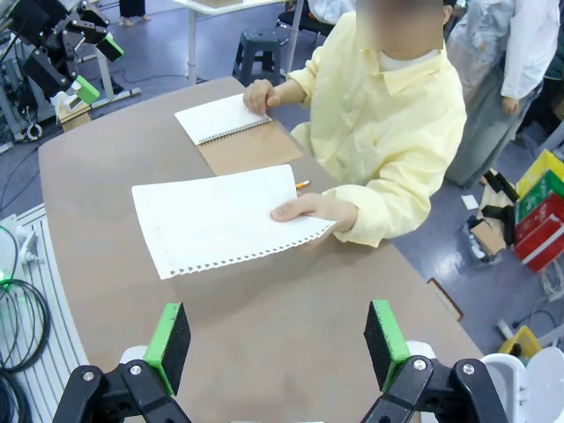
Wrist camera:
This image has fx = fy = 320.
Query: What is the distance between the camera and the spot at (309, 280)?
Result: around 55.6 cm
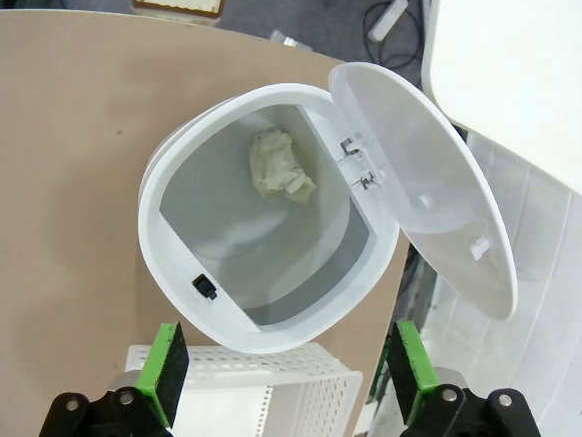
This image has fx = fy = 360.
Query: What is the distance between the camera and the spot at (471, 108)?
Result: around 39.1 cm
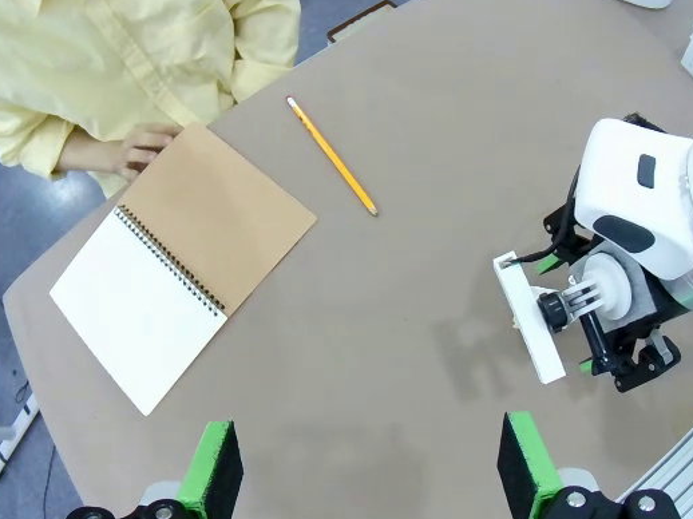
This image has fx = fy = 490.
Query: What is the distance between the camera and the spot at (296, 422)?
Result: around 44.8 cm
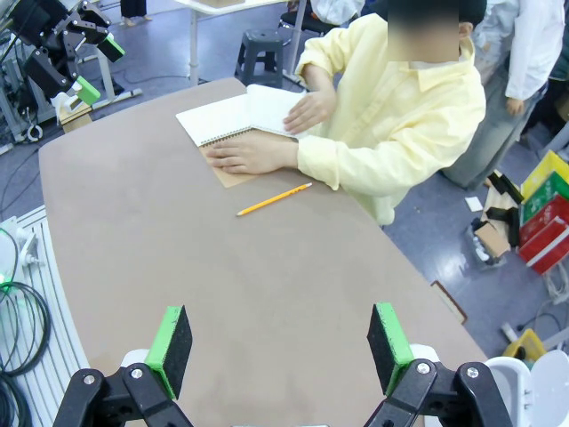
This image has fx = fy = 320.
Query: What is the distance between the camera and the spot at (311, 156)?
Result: around 63.6 cm
